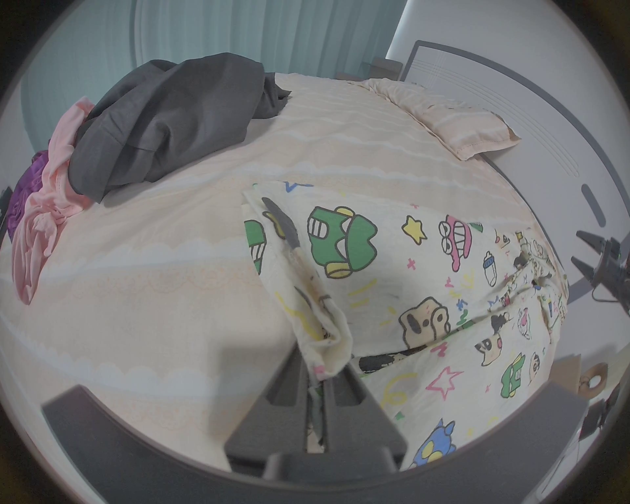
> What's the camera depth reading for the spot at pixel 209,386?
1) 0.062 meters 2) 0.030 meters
1
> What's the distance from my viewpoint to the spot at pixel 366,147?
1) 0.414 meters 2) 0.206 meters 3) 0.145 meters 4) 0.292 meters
2
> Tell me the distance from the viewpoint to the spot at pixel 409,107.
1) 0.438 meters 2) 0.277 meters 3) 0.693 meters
1
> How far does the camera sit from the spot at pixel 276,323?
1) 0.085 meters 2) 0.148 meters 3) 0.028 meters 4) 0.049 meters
1
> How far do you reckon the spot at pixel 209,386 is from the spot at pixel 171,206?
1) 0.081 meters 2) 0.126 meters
2
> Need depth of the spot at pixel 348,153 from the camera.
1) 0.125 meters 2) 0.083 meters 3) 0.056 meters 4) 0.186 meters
4
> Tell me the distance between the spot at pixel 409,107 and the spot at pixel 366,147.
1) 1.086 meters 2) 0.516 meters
2
